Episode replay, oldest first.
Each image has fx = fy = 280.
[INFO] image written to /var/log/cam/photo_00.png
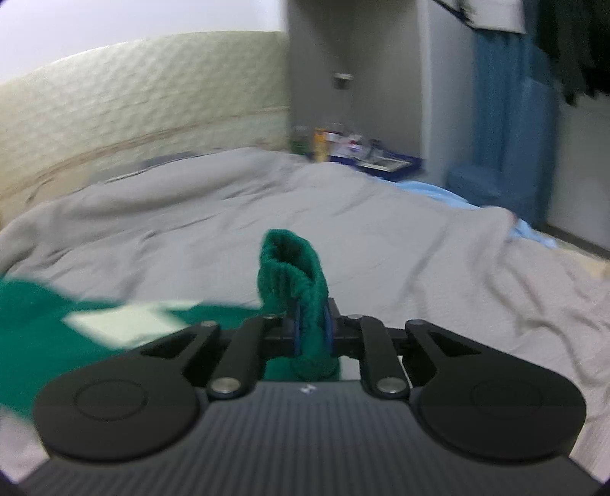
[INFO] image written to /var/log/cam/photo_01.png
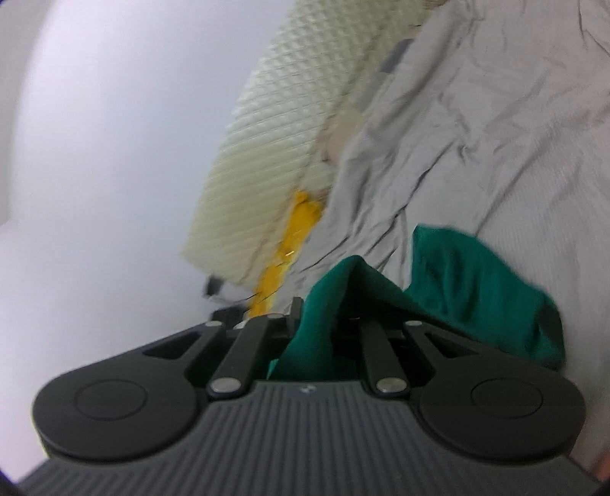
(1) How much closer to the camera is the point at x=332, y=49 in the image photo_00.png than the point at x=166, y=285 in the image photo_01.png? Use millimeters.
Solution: 335 mm
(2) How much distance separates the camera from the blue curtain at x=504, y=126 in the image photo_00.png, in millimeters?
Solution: 1273 mm
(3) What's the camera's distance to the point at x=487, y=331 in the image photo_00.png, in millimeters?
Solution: 215 mm
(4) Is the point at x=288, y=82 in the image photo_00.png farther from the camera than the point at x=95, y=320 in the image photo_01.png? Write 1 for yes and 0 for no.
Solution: 0
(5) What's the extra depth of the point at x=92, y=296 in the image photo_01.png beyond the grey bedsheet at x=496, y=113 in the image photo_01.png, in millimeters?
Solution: 1031 mm
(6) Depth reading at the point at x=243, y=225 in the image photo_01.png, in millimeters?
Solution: 1252 mm
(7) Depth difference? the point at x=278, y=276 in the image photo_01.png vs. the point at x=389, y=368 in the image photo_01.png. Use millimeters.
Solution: 1086 mm
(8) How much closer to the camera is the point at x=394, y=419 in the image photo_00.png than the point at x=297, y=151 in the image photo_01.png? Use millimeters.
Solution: 1062 mm
